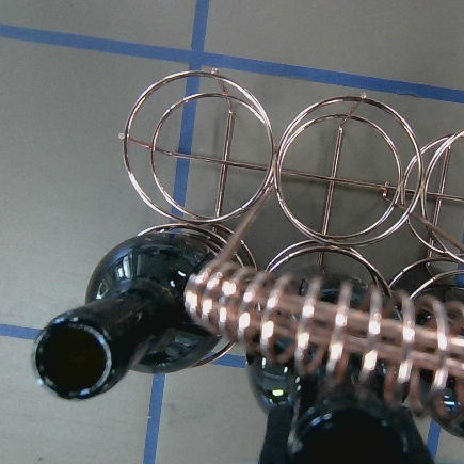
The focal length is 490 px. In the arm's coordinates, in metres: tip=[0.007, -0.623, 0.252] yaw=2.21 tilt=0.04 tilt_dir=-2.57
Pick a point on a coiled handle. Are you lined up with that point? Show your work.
Coiled handle: pixel (417, 340)
Where the gripper would land: (338, 438)
Gap right in the image ~ 0.008 m
Gap up in the image ~ 0.049 m
Image right, in the arm's axes = (cos(yaw), sin(yaw)) = (cos(2.21), sin(2.21)) = (-0.597, 0.803)
Image up, in the arm's axes = (-sin(yaw), cos(yaw)) = (-0.803, -0.597)
Move = gap right * image right + gap up * image up = 0.008 * (-0.597, 0.803) + 0.049 * (-0.803, -0.597) = (-0.044, -0.023) m
Target = tip + move = (0.007, -0.623) + (-0.044, -0.023) = (-0.037, -0.646) m
Distance to move = sqrt((-0.044)**2 + (-0.023)**2) = 0.050 m
Lined up (within 0.02 m)? 0.050 >= 0.02, so no
